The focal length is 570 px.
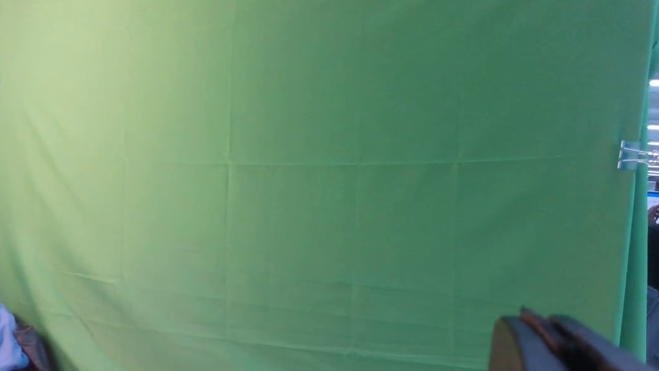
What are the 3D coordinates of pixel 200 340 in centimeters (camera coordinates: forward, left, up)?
(77.7, 17.7, -21.3)

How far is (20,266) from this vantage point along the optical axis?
2.894 feet

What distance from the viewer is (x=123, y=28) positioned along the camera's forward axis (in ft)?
2.702

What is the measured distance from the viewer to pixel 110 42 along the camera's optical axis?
830 millimetres

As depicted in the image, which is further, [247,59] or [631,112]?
[247,59]

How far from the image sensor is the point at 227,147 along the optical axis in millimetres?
766

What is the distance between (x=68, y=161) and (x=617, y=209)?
0.741 meters

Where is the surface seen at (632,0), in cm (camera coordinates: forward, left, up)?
(61.3, -31.9, 19.5)

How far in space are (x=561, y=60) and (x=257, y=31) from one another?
37.2 cm

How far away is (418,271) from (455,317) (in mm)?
70

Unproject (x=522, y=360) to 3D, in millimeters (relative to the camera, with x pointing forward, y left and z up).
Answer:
(89, -30, -27)

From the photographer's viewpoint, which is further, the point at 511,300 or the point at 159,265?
the point at 159,265

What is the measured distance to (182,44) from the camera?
791mm

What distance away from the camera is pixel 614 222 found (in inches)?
24.67

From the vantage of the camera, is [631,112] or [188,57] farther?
[188,57]

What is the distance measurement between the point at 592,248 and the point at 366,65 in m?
0.335

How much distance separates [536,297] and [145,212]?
529 millimetres

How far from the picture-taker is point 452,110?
67.3 cm

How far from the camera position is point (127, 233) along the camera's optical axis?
0.815 metres

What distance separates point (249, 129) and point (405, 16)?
243mm

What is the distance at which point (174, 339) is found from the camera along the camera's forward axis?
788 millimetres
